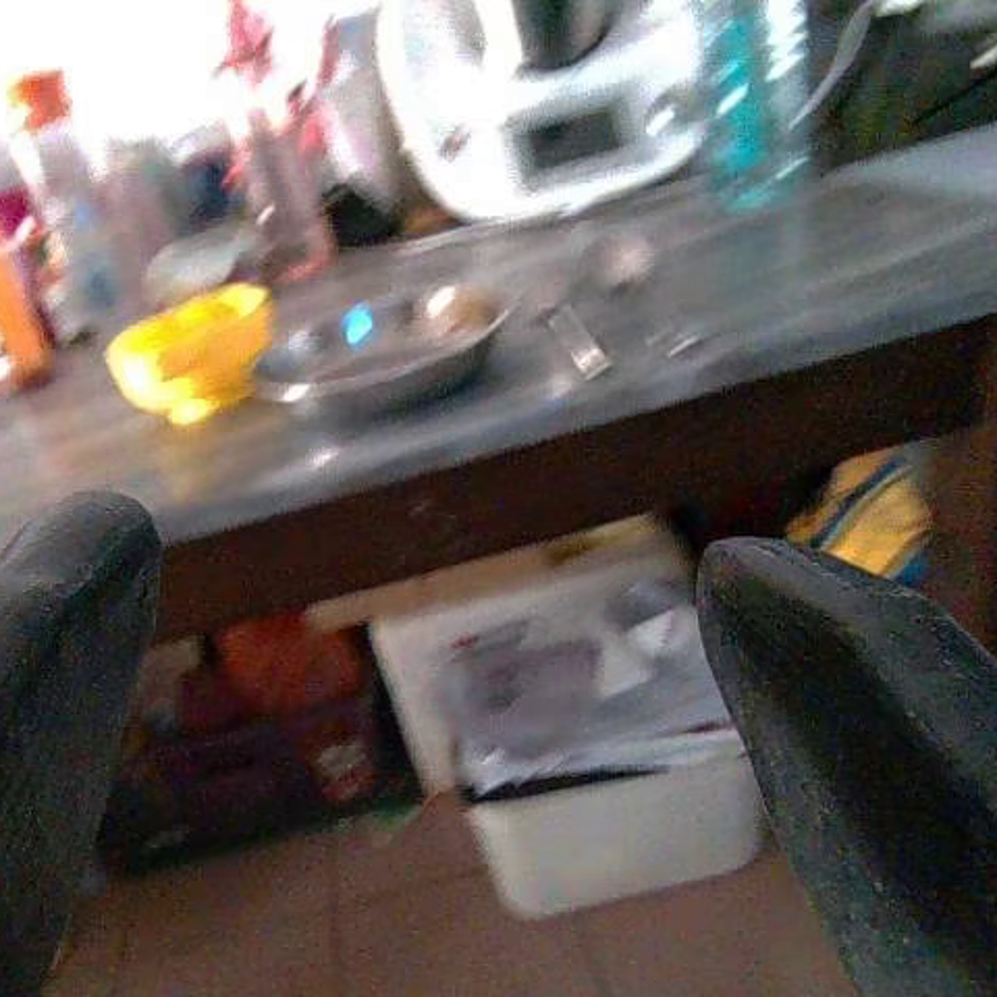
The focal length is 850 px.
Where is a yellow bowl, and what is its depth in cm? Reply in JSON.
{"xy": [179, 364], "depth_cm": 50.6}
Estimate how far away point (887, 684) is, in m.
0.07
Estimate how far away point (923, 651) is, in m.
0.07
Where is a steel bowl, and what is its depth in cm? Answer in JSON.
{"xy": [393, 372], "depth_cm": 43.6}
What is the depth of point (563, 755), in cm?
83.4
